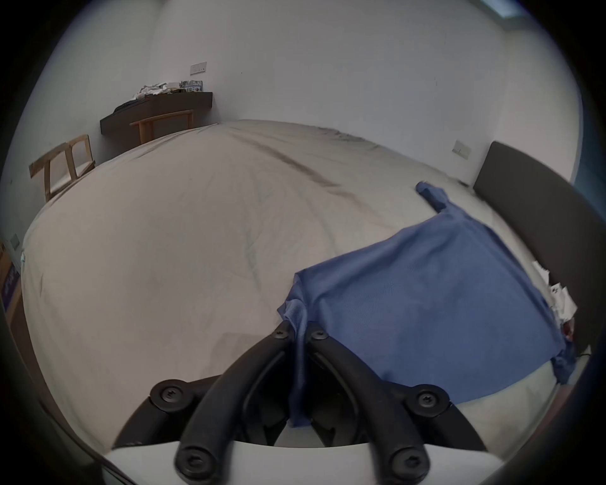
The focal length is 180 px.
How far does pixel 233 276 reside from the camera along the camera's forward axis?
0.460 feet

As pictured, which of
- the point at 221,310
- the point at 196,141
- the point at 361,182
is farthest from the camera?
the point at 196,141

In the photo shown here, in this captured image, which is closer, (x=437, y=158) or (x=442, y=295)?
(x=442, y=295)

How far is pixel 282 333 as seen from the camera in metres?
0.09

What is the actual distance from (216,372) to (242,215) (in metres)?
0.17

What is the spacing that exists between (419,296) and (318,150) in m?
0.50

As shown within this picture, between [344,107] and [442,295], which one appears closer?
[442,295]

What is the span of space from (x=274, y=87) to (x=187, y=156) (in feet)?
3.52

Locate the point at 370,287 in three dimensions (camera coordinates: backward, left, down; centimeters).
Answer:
(-15.3, -6.0, 4.0)

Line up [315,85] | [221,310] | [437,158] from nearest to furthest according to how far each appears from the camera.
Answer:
[221,310] < [315,85] < [437,158]

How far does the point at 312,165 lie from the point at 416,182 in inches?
14.37

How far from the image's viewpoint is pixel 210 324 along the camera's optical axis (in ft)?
0.35

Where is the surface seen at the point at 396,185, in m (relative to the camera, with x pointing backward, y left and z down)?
(-0.407, -0.240, -0.150)

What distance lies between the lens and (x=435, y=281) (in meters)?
0.17

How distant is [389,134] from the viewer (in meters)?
1.03

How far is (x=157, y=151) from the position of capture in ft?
1.27

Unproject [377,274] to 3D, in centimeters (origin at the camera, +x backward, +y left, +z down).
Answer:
(-16.5, -7.2, 3.0)

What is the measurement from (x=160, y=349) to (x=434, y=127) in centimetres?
159.7

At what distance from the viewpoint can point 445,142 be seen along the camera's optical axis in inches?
36.38

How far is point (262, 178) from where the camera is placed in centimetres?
28.5

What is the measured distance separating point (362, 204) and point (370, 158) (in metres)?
0.45

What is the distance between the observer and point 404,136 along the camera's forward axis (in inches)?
39.40
